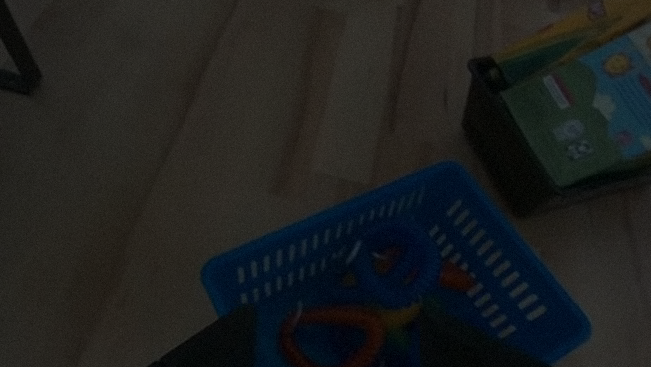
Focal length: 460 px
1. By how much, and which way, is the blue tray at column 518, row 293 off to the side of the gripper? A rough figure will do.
10 centimeters right
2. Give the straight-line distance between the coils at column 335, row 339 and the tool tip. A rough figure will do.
Roughly 14 centimeters
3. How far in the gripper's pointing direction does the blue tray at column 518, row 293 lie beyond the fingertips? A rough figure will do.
Roughly 12 centimeters
